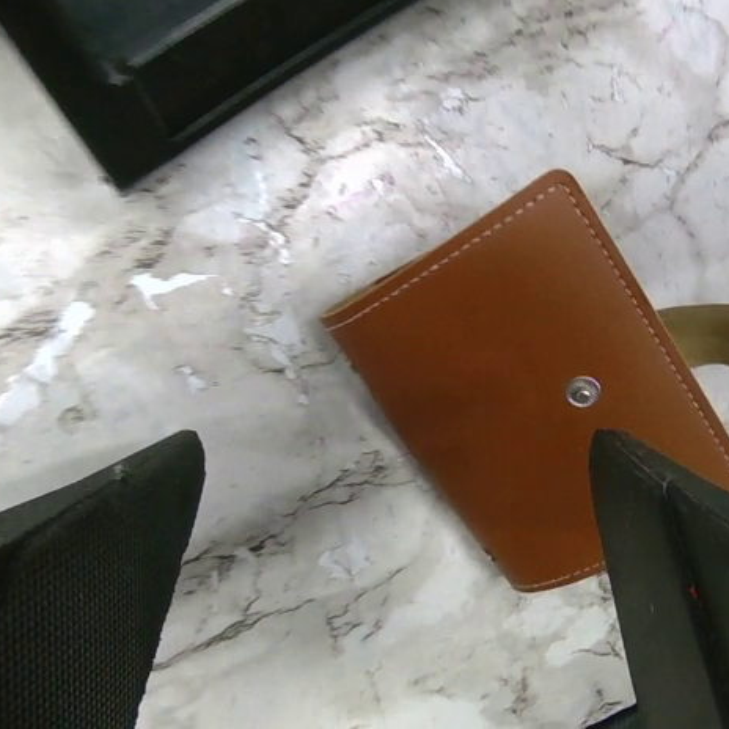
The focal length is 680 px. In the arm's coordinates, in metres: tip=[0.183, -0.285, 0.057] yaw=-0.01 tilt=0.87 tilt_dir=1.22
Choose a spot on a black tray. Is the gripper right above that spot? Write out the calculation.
Black tray: at (156, 49)
Spot straight below the gripper: (337, 414)
Offset right in the image ≈ -0.048 m
Offset up in the image ≈ 0.079 m
Image right, in the arm's axes = (cos(yaw), sin(yaw)) = (cos(-0.01), sin(-0.01)) = (1.000, -0.010)
Image up, in the arm's axes = (-sin(yaw), cos(yaw)) = (0.010, 1.000)
Move = offset right · image right + offset up · image up = -0.048 · (1.000, -0.010) + 0.079 · (0.010, 1.000) = (-0.047, 0.079) m
New position = tip + move = (0.183, -0.285) + (-0.047, 0.079) = (0.136, -0.206) m
Distance to move = √((-0.047)² + 0.079²) = 0.092 m
Lined up (within 0.02 m)? 0.092 ≥ 0.02, so no
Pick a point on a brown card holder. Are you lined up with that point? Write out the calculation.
Brown card holder: at (508, 348)
Spot straight below the gripper: (337, 414)
Offset right in the image ≈ 0.035 m
Offset up in the image ≈ 0.019 m
Image right, in the arm's axes = (cos(yaw), sin(yaw)) = (cos(-0.01), sin(-0.01)) = (1.000, -0.010)
Image up, in the arm's axes = (-sin(yaw), cos(yaw)) = (0.010, 1.000)
Move = offset right · image right + offset up · image up = 0.035 · (1.000, -0.010) + 0.019 · (0.010, 1.000) = (0.035, 0.019) m
New position = tip + move = (0.183, -0.285) + (0.035, 0.019) = (0.218, -0.266) m
Distance to move = √(0.035² + 0.019²) = 0.040 m
Lined up (within 0.02 m)? 0.040 ≥ 0.02, so no
